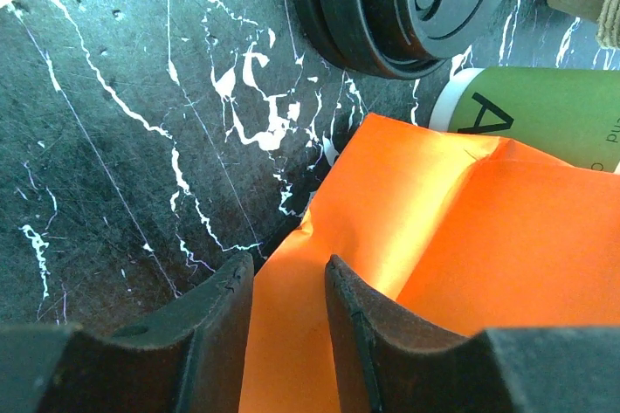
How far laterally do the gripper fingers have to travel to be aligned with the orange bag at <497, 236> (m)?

0.075 m to the right

